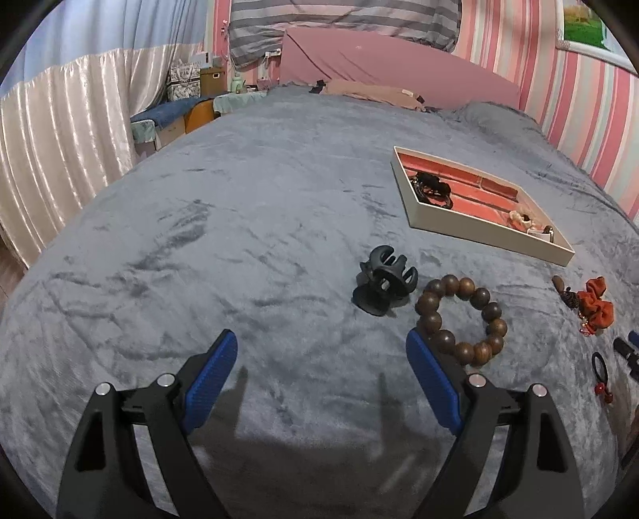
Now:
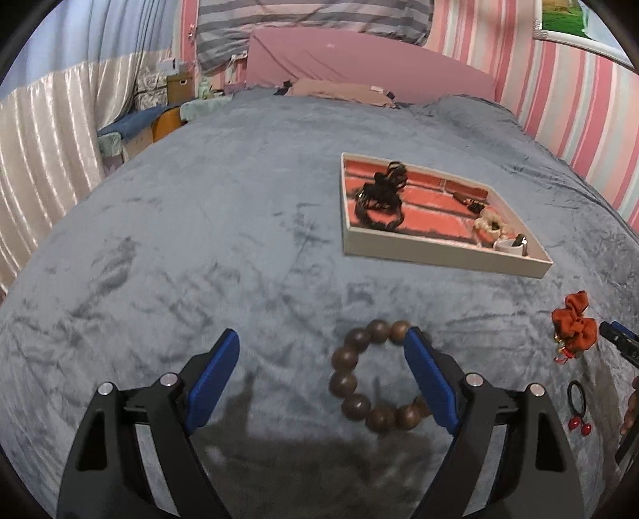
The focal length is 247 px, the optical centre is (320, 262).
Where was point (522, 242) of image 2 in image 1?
[550, 232]
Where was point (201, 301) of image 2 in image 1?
[291, 254]
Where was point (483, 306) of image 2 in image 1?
[522, 278]
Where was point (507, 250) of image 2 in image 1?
[539, 235]
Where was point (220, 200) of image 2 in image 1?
[290, 176]
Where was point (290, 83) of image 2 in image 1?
[323, 82]
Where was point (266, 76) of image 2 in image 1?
[300, 74]
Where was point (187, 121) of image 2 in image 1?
[220, 113]
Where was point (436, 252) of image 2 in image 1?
[485, 230]
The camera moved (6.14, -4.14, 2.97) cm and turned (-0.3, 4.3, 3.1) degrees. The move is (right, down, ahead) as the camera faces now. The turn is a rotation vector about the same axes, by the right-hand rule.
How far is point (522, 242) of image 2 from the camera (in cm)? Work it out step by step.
In image 1: (550, 232)
Lens distortion: too large to triangulate
Depth: about 26.3 cm
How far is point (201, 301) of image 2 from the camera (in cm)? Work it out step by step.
In image 1: (291, 254)
Lens distortion: too large to triangulate
Depth: about 19.9 cm
